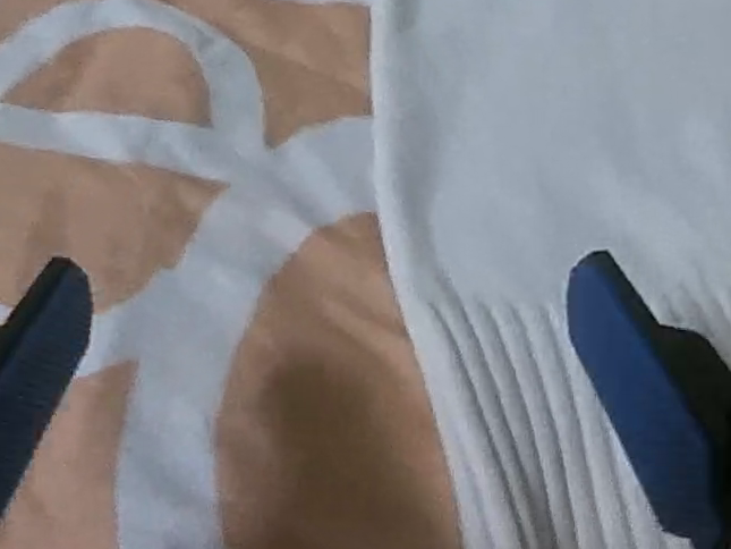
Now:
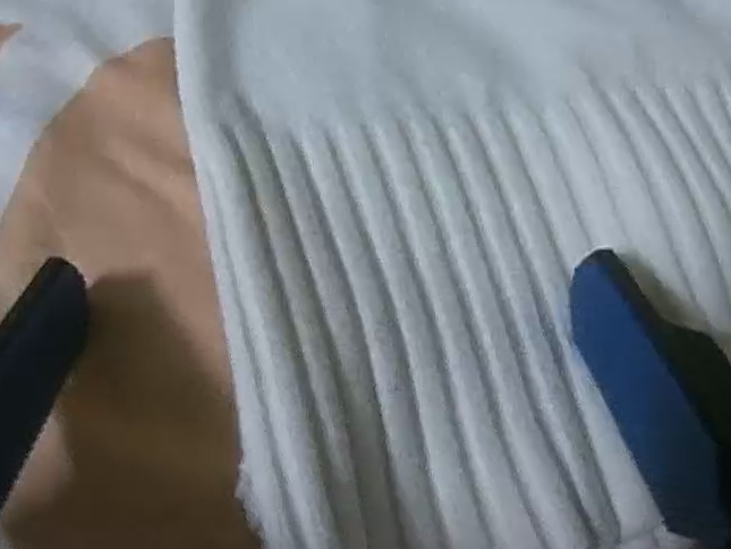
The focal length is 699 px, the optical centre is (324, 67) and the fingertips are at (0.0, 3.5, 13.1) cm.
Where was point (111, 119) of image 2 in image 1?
[326, 281]
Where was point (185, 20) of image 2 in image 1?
[387, 201]
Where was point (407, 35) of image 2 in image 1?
[564, 229]
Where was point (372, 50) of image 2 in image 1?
[539, 241]
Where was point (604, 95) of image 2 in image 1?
[710, 289]
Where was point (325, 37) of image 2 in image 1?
[503, 227]
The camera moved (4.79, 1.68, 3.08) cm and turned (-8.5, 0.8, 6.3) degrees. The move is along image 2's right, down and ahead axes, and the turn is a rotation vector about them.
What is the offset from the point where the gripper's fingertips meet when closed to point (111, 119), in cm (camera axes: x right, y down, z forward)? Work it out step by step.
Same point in image 1: (326, 281)
Lens distortion: small
Corrected for the turn = (326, 281) rotated by (8.5, -0.8, -6.3) degrees = (333, 171)
Shift in x = 333 - 111 = 222 px
Pixels from centre = 333 - 324 = 9 px
Depth = (focal length * move right - pixels from centre * move ahead) / shift = (699 * 4.79 - 9 * 3.08) / 222 = (3348.21 - 27.72) / 222 = 3320.49 / 222 = 15.0 cm
Right of the camera ~ -4.7 cm
Down from the camera ~ 1.2 cm
Offset = (right, down, depth) - fingertips = (-4.7, 1.2, 15.0) - (0.0, 3.5, 13.1) = (-4.7, -2.3, 1.9) cm
If I closed now, would that point be between the fingertips? no
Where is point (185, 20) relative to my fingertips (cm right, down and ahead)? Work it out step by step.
Same point in image 1: (387, 201)
Lens distortion: small
Corrected for the turn = (387, 201) rotated by (8.5, -0.8, -6.3) degrees = (385, 89)
Shift in x = 385 - 185 = 200 px
Pixels from centre = 385 - 324 = 61 px
Depth = (focal length * move right - pixels from centre * move ahead) / shift = (699 * 4.79 - 61 * 3.08) / 200 = (3348.21 - 187.88) / 200 = 3160.33 / 200 = 15.8 cm
Right of the camera = (x - centre x) * depth / focal length = (185 - 324) * 15.8 / 699 = -3.1 cm
Down from the camera = (y - centre y) * depth / focal length = (20 - 67) * 15.8 / 699 = -1.1 cm
Offset = (right, down, depth) - fingertips = (-3.1, -1.1, 15.8) - (0.0, 3.5, 13.1) = (-3.1, -4.6, 2.7) cm
If I closed now, would that point be between the fingertips? no
